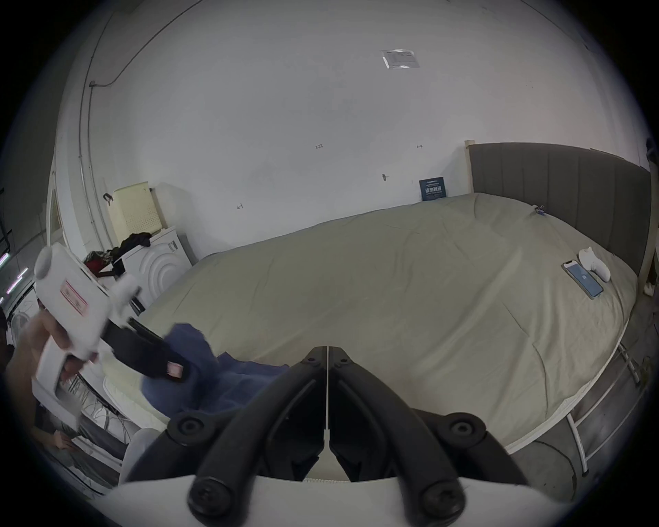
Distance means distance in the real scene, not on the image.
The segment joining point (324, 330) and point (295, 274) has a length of 0.291 m.
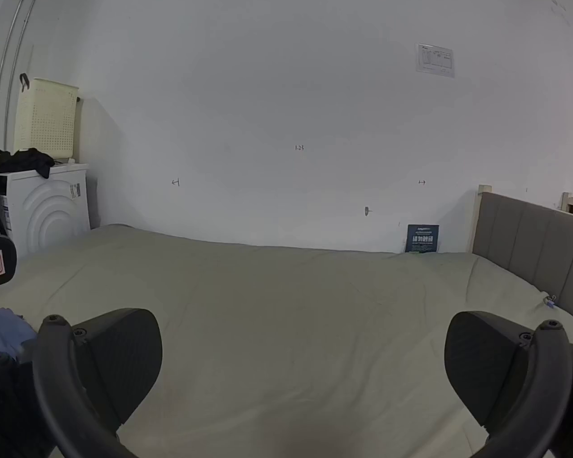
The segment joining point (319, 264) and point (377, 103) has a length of 0.784 m.
